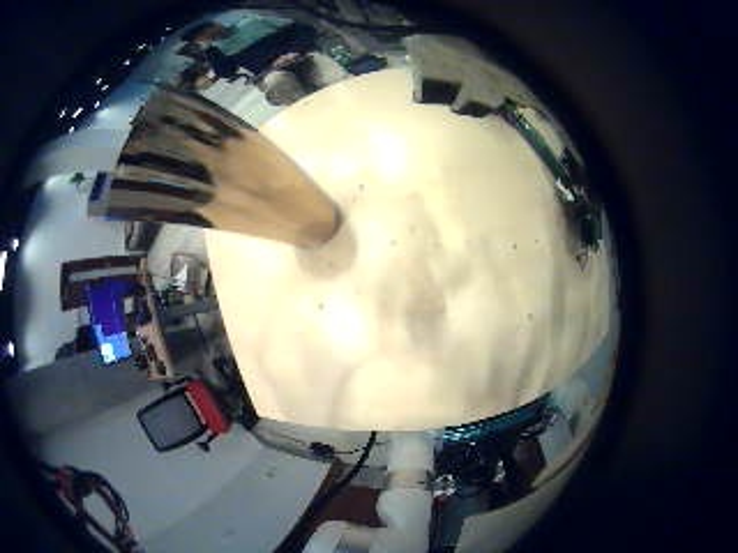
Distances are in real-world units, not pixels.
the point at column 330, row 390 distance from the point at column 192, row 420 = 156.7 cm
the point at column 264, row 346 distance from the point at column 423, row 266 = 35.7 cm
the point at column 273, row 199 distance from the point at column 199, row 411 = 179.5 cm
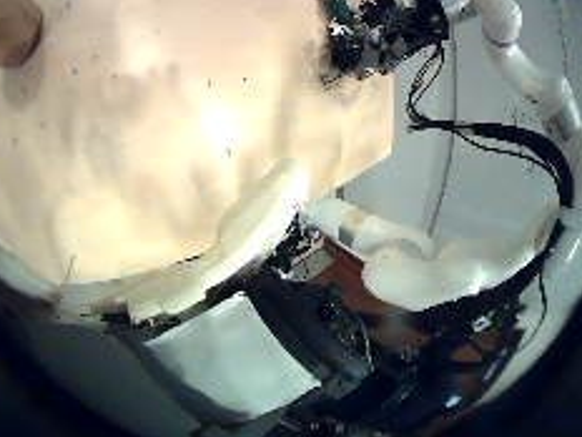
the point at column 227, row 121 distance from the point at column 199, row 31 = 14.7 cm
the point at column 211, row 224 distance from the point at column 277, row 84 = 28.0 cm
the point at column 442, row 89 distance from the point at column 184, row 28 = 110.0 cm
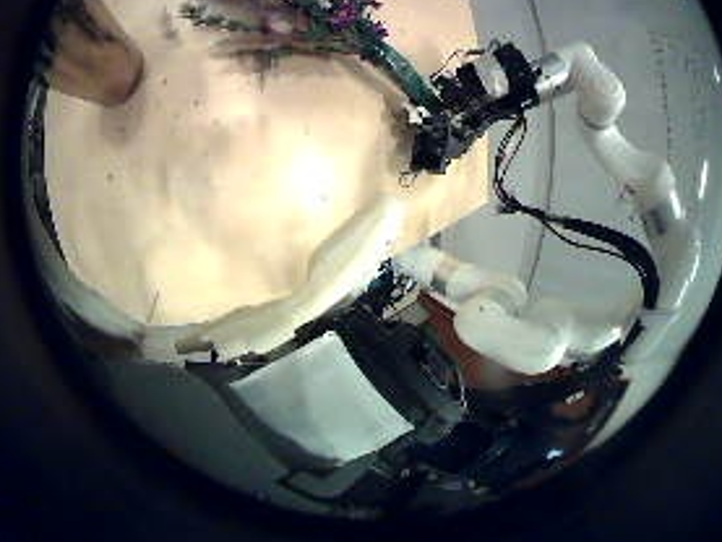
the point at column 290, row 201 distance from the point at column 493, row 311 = 37.1 cm
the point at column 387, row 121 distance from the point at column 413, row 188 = 16.8 cm
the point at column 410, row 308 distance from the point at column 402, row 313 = 8.6 cm
